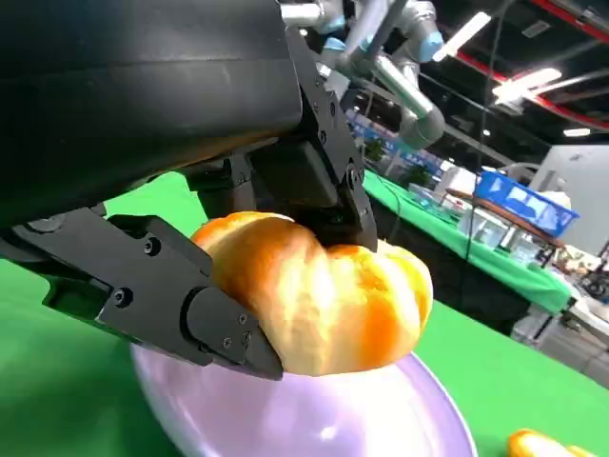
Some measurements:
Operator: What's the range from the camera to the point at column 456, row 85 in metres? Reply in plain English.
Robot: Around 5.473m.
Operator: Please give distance of the point at column 560, row 407 from the point at column 324, row 337. Use metres. Reply in plain English.
Robot: Roughly 0.395m in a straight line.
Operator: Along the viewing direction, how far away is the point at column 324, row 337 in metres? Reply in plain English.
Robot: It's 0.120m away.
